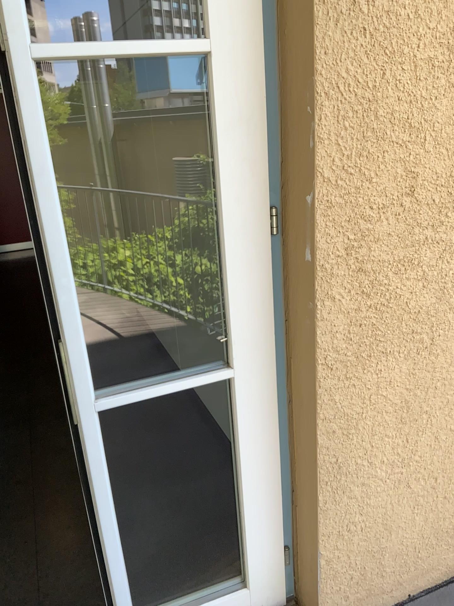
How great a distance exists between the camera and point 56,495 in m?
2.31

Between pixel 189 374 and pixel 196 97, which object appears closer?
pixel 189 374

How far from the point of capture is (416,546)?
1652 mm

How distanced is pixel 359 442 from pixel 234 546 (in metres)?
0.79

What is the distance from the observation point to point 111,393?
1.30 meters

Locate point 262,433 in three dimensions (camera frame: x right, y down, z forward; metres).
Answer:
(0.11, 0.39, 1.46)

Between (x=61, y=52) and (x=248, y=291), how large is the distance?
67cm

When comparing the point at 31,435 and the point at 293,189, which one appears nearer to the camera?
the point at 293,189

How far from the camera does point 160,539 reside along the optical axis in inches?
78.6

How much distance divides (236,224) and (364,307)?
39cm

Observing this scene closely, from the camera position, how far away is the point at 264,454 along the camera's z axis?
4.87ft

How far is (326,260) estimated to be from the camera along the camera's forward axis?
117 cm

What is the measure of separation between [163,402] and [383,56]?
90.7 inches

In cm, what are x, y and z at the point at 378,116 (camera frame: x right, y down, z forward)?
(34, -40, 112)

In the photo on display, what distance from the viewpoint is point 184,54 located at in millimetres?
1080

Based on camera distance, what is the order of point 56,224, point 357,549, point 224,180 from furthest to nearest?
point 357,549, point 224,180, point 56,224

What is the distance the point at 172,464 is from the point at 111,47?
75.4 inches

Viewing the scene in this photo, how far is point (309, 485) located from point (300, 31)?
1159mm

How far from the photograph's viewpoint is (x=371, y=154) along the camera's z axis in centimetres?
114

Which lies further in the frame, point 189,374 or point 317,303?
point 189,374

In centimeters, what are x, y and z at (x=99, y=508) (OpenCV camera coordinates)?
(-34, 56, 134)

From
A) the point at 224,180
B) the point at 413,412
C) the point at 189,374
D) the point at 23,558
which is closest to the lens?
the point at 224,180

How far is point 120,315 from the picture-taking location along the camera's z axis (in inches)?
173
